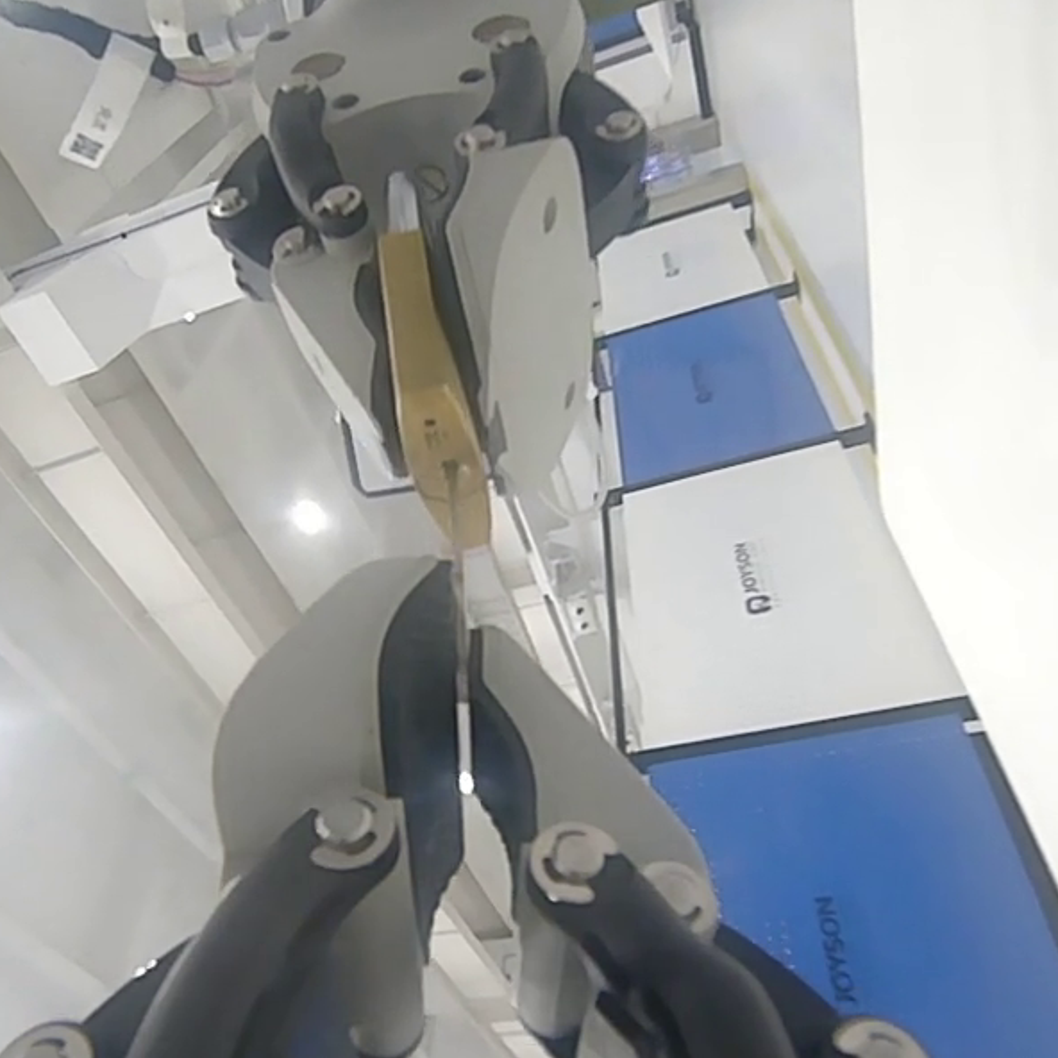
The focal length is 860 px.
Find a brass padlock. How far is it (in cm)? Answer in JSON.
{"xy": [424, 379], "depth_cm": 13.1}
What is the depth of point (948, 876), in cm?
215.2
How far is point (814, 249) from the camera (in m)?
3.867
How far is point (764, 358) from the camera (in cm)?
419.6
